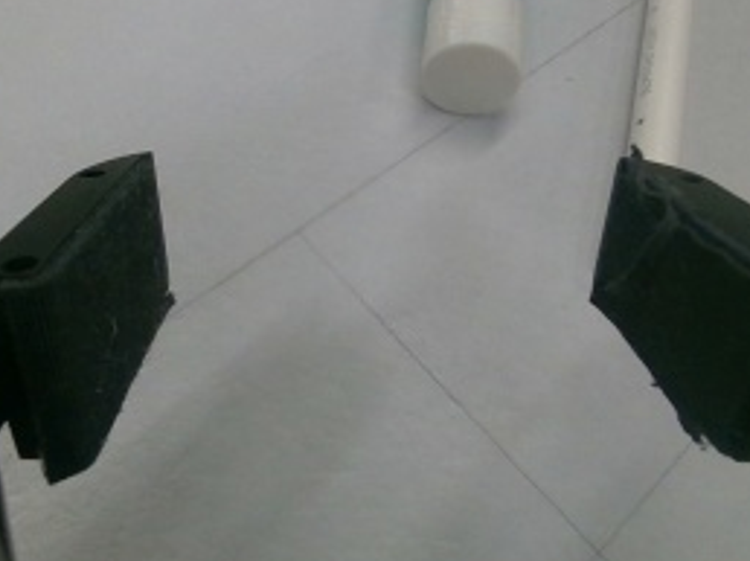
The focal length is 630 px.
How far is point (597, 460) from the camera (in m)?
0.128
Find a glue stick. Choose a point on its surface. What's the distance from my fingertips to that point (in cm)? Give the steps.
Where the fingertips would meet: at (368, 228), depth ≈ 10.8 cm
Glue stick: at (469, 56), depth ≈ 15.6 cm
Forward = object depth − fingertip depth = 15.6 − 10.8 = 4.8 cm
Right of the fingertips ≈ 2.7 cm
Down from the fingertips ≈ -4.5 cm
Distance = √(forward² + right² + down²) = √(4.8² + 2.7² + (-4.5)²) = 7.1 cm
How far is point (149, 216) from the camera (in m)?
0.103
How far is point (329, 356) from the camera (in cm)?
13.6
